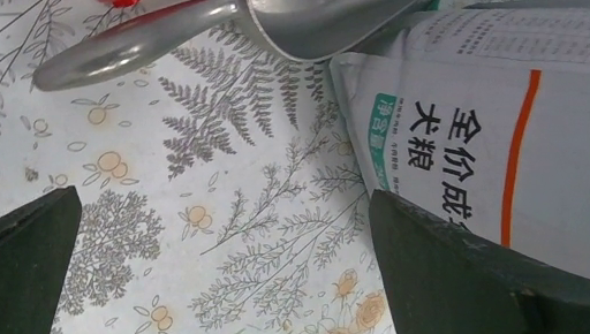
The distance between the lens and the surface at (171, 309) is 28.2 centimeters.
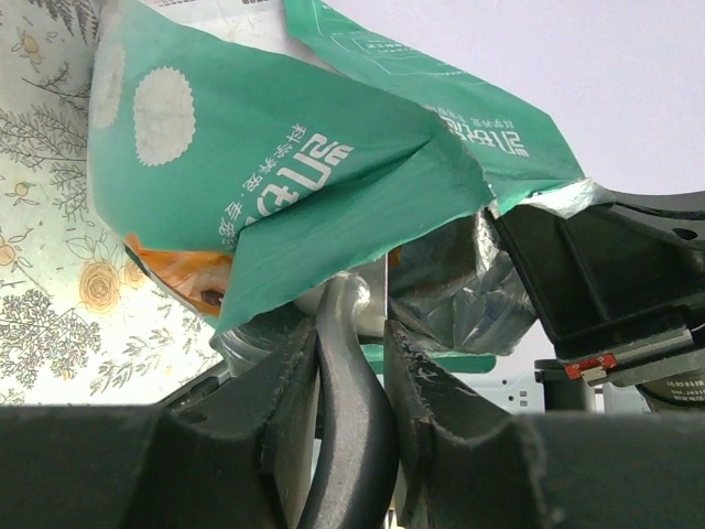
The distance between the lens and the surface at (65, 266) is 31.9 centimeters.
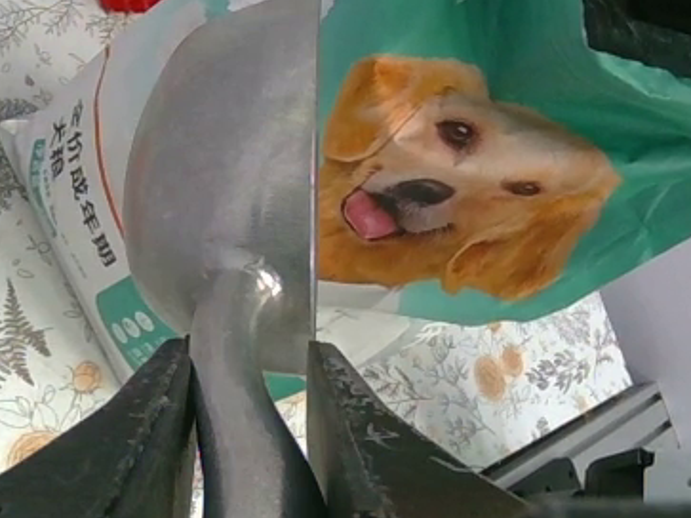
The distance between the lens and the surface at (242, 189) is 15.2 centimeters.
